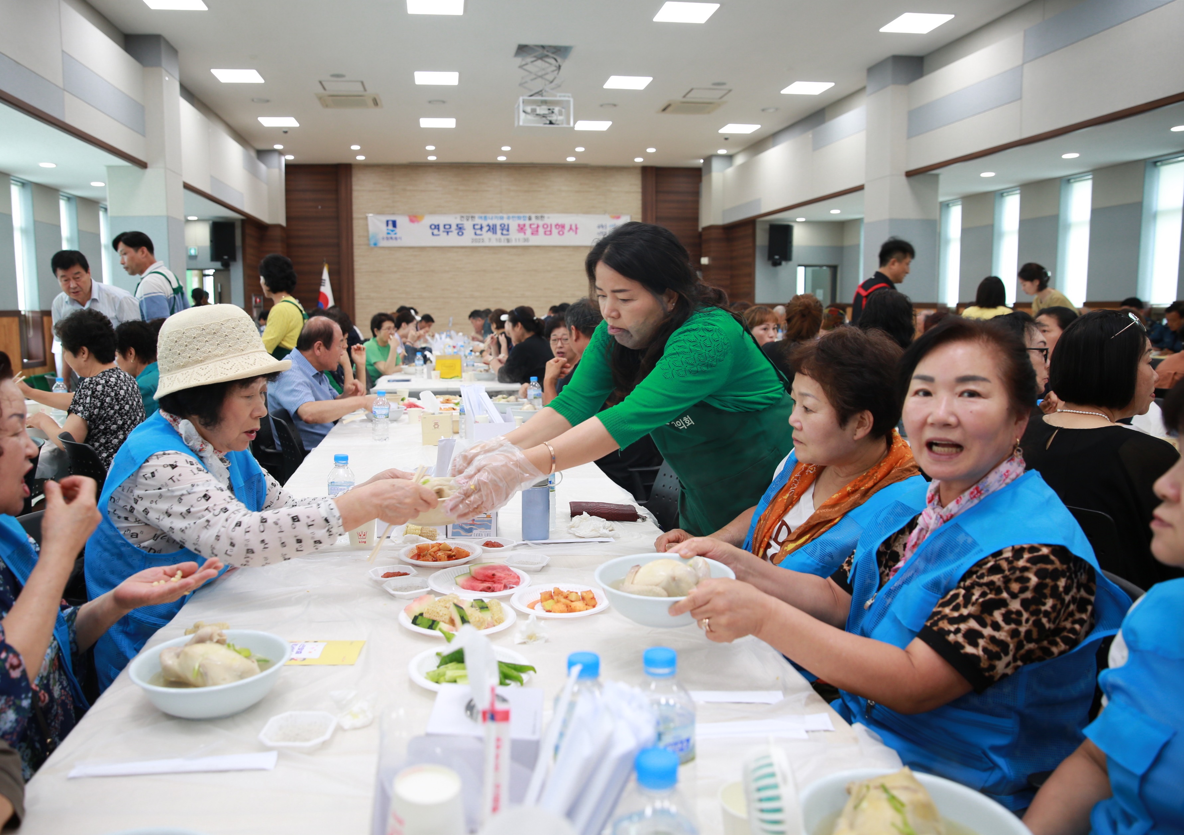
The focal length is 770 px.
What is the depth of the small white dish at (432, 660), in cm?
127.6
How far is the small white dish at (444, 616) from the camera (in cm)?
146.4
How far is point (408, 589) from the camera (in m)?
1.684
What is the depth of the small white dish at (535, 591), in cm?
161.2
